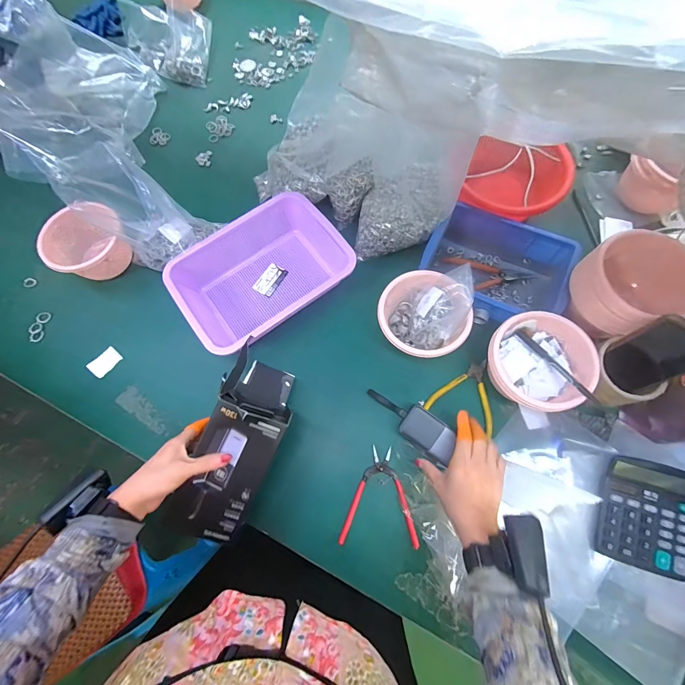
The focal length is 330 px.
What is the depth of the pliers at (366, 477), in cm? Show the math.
Opposite edges: (372, 445), (417, 549)
True size across the line of sight ≈ 18.2 cm
Size in pixels = √((417 − 372)² + (549 − 445)²) = 113 px
Distance from the camera = focal length × true size / size in pixels = 330 × 18.2 / 113 = 53.2 cm
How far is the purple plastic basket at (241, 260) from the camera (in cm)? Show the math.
Opposite edges: (185, 320), (332, 225)
True size across the line of sight ≈ 33.3 cm
Size in pixels = √((332 − 185)² + (320 − 225)²) = 175 px
Distance from the camera = focal length × true size / size in pixels = 330 × 33.3 / 175 = 62.8 cm
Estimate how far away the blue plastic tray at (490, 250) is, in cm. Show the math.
Opposite edges: (422, 253), (568, 302)
True size across the line of sight ≈ 29.0 cm
Size in pixels = √((568 − 422)² + (302 − 253)²) = 154 px
Distance from the camera = focal length × true size / size in pixels = 330 × 29.0 / 154 = 62.1 cm
